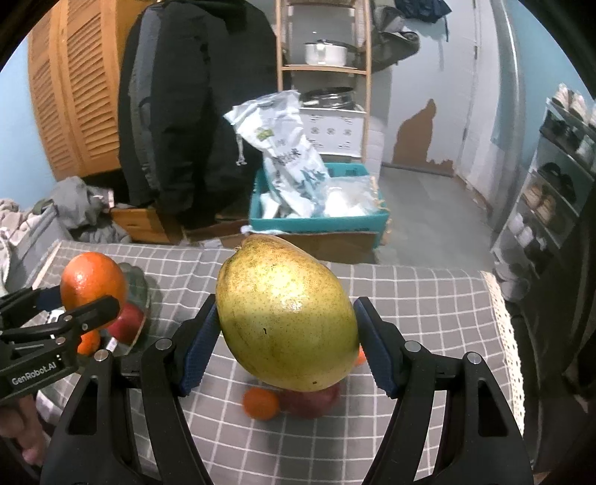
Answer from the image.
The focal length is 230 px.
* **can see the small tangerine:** yes
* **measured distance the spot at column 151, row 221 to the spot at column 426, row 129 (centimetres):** 178.6
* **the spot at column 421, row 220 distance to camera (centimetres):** 109.7
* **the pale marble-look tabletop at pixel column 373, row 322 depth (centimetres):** can't see any pale marble-look tabletop
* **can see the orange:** yes
